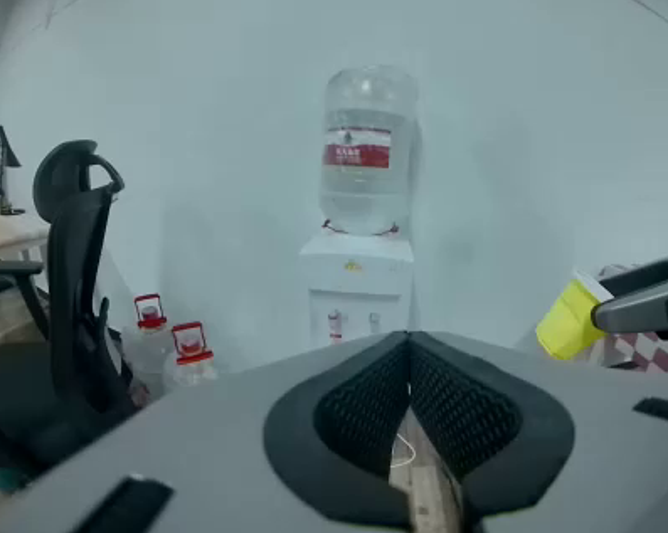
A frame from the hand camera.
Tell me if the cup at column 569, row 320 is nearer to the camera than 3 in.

No

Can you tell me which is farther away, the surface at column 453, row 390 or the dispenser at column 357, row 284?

The dispenser at column 357, row 284

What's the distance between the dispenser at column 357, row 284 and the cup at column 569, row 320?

19.6 in

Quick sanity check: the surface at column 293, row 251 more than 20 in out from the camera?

Yes

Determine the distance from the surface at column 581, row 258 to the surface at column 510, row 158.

21.7 in

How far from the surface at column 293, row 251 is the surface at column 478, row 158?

29.1 in

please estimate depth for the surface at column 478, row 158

28.0 in

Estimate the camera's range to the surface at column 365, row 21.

24.6 in

